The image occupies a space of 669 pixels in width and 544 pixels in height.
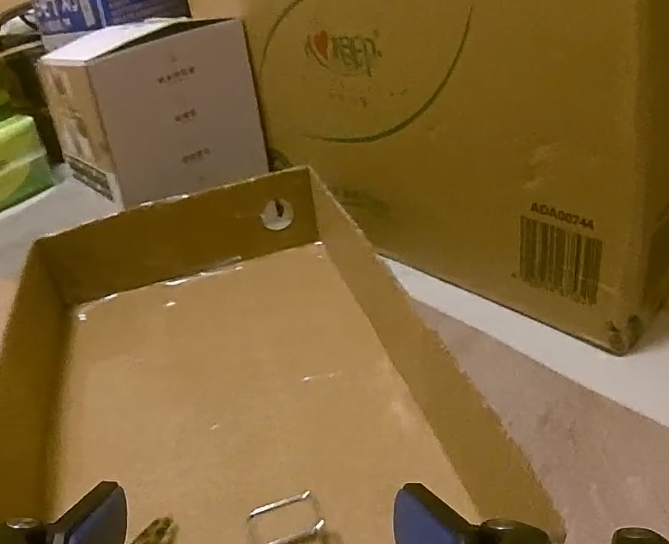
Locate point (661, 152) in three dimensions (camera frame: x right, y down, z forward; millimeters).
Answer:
(175, -68, 291)

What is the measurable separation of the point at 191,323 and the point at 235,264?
0.240 ft

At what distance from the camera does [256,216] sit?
1.498 ft

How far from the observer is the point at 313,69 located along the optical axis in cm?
42.4

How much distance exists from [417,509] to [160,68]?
39.4cm

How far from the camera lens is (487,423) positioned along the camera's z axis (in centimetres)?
23.0

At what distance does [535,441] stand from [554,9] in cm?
21.5

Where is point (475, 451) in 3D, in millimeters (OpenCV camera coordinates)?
(61, 74, 249)

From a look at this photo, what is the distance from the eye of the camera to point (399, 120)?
0.386 m

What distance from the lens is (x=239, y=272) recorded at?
0.457m

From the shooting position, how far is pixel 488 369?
0.343 meters

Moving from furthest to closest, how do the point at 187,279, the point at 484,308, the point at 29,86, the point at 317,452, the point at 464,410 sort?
1. the point at 29,86
2. the point at 187,279
3. the point at 484,308
4. the point at 317,452
5. the point at 464,410

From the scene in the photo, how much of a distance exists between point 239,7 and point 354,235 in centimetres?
22.1

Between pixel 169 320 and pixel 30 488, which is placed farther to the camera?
pixel 169 320

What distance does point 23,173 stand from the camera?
0.668 metres

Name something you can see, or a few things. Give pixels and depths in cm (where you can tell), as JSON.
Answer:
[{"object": "bent wire rack", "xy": [295, 531]}, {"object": "shallow open cardboard tray", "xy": [15, 338], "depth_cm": 32.2}]

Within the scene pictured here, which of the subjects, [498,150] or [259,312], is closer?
[498,150]

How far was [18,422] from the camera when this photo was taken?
0.284 m
